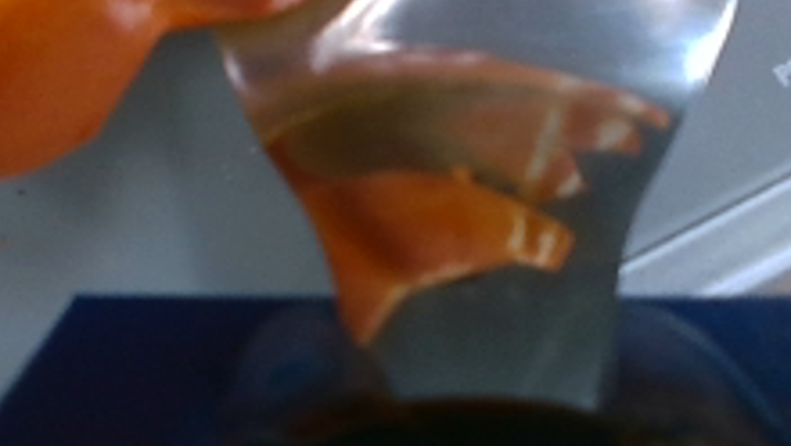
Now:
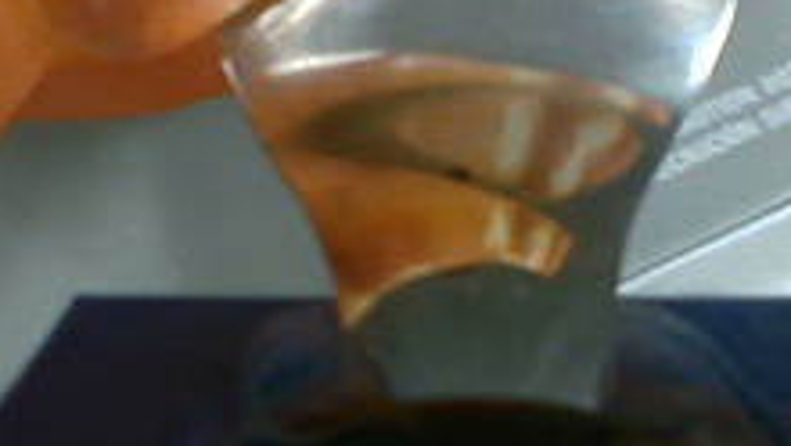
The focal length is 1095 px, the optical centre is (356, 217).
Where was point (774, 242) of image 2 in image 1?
out of view
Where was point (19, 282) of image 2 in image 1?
[140, 203]
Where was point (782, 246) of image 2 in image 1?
out of view
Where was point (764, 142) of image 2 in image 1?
out of view
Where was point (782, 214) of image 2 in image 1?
out of view
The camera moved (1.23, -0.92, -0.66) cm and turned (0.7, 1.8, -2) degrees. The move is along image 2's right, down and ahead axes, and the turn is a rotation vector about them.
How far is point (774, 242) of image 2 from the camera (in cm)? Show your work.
Match in image 1: out of view, so can't triangulate
Depth ≈ 14.6 cm
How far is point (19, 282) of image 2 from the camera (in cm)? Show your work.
Match in image 1: (140, 203)
Lens distortion: small
Without the rotation = (140, 203) rotated by (-0.7, -1.8, 2) degrees = (104, 208)
Parallax in x = 104 - 19 = 85 px
Pixels from centre = 104 - 356 = -252 px
Depth = (focal length · move right - pixels from centre · move ahead) / parallax = (1095 · 1.23 - (-252) · (-0.66)) / 85 = (1346.85 - 166.32) / 85 = 1180.53 / 85 = 13.9 cm
